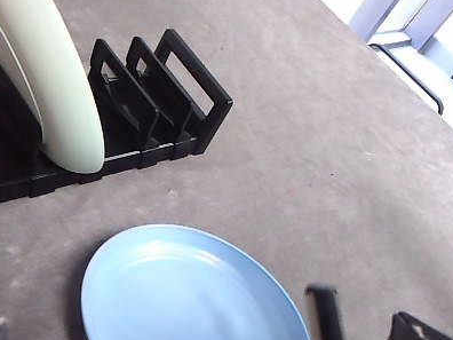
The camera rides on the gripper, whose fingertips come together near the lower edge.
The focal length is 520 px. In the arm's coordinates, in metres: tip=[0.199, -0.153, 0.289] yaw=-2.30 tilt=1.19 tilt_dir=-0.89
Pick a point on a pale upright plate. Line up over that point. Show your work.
Pale upright plate: at (38, 58)
Where the gripper would land: below the picture
Gap right in the picture ≈ -0.077 m
Gap up in the picture ≈ 0.238 m
Picture right, in the arm's axes = (cos(yaw), sin(yaw)) = (cos(-2.30), sin(-2.30)) = (-0.666, -0.746)
Picture up, in the arm's axes = (-sin(yaw), cos(yaw)) = (0.746, -0.666)
Move = gap right × picture right + gap up × picture up = -0.077 × (-0.666, -0.746) + 0.238 × (0.746, -0.666) = (0.229, -0.101) m
Goal = tip + move = (0.199, -0.153) + (0.229, -0.101) = (0.428, -0.254) m
Distance to move = √(0.229² + (-0.101)²) = 0.250 m
Already lined up (within 0.02 m)? 0.250 ≥ 0.02, so no
